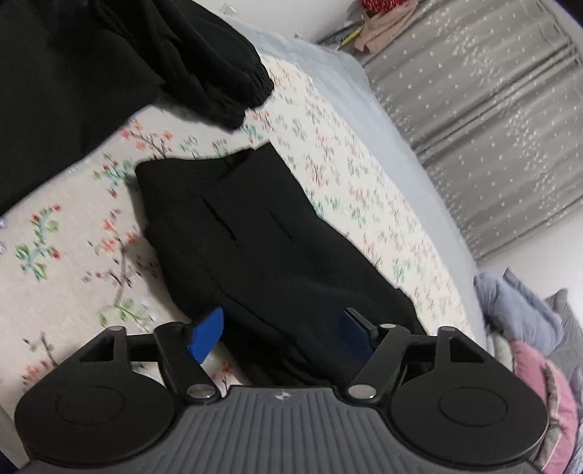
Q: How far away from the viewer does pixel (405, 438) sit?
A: It's about 1.7 inches away.
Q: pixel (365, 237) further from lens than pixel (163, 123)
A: Yes
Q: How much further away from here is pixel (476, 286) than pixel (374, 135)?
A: by 10.6 inches
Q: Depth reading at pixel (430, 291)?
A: Pixel (430, 291) sits about 22.1 inches away.
